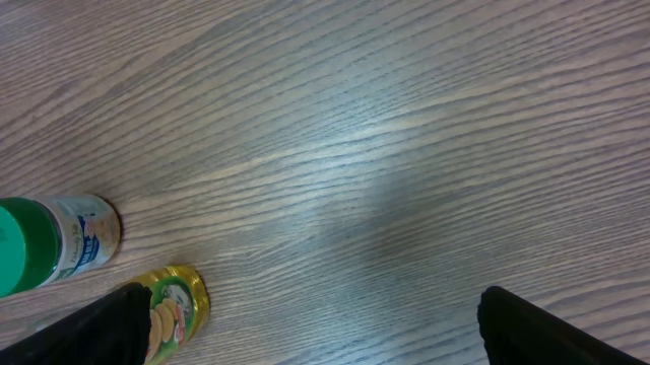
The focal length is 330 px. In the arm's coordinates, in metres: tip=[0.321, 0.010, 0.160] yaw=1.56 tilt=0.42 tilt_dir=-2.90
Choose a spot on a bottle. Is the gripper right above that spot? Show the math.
Bottle: at (59, 229)
Spot straight below the gripper: (347, 220)
Gap right in the picture ≈ -0.199 m
Gap up in the picture ≈ -0.003 m
Picture right, in the arm's axes = (cos(yaw), sin(yaw)) = (cos(1.56), sin(1.56)) = (0.011, 1.000)
Picture up, in the arm's axes = (-sin(yaw), cos(yaw)) = (-1.000, 0.011)
Move = gap right × picture right + gap up × picture up = -0.199 × (0.011, 1.000) + (-0.003) × (-1.000, 0.011) = (0.001, -0.199) m
Goal = tip + move = (0.321, 0.010) + (0.001, -0.199) = (0.322, -0.189) m
Length of the move = √(0.001² + (-0.199)²) = 0.199 m
Lined up (within 0.02 m)? 0.199 ≥ 0.02, so no
